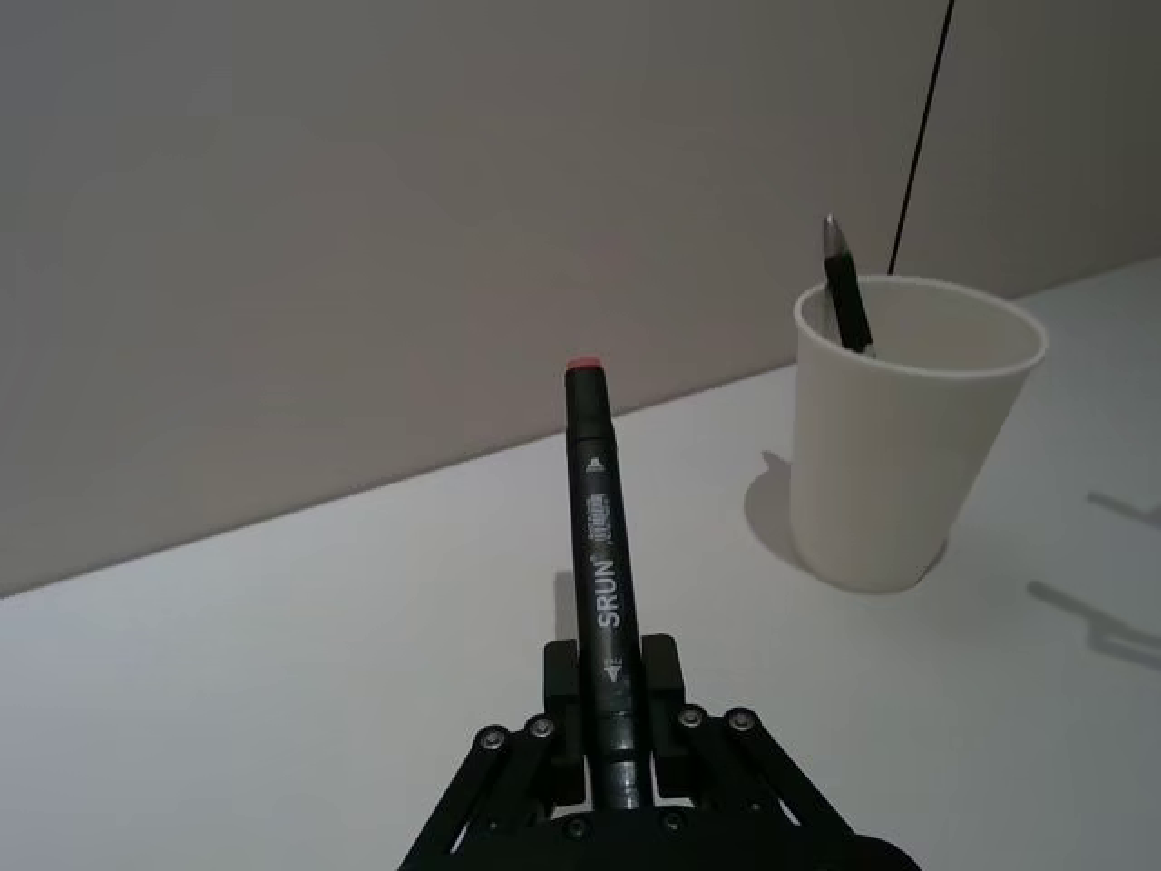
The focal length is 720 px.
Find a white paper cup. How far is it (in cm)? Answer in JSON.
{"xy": [897, 430], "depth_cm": 24.6}
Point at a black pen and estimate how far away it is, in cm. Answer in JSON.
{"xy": [837, 254], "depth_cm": 27.7}
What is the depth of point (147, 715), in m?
0.242
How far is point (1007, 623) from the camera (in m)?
0.284
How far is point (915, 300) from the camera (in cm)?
29.1
